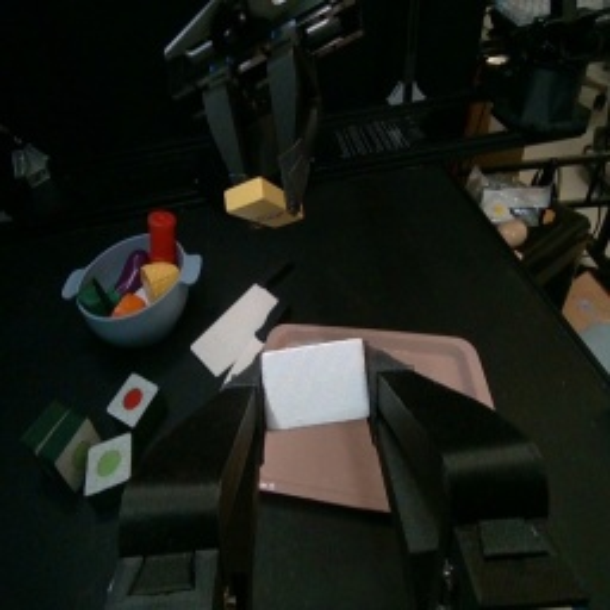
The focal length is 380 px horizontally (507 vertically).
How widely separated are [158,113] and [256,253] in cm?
39.6

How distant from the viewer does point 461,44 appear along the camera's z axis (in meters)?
0.727

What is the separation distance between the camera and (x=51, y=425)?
0.336 meters

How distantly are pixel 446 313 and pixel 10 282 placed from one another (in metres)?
0.603

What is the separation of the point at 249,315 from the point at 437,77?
578 mm

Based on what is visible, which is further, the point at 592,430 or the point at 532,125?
the point at 532,125

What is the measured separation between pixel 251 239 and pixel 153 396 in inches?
9.55

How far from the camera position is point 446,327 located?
425mm

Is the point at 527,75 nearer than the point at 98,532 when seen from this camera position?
No

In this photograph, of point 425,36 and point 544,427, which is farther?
point 425,36

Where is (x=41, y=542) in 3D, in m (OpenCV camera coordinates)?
(-0.226, 0.151, 0.317)

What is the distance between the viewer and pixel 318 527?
12.03 inches

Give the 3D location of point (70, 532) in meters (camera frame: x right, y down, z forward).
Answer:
(-0.204, 0.146, 0.320)

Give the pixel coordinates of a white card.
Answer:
(315, 382)

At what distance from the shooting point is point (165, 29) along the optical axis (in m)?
0.678

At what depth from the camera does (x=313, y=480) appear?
32.5 centimetres

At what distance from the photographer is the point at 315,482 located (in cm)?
32.3

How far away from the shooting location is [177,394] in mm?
397
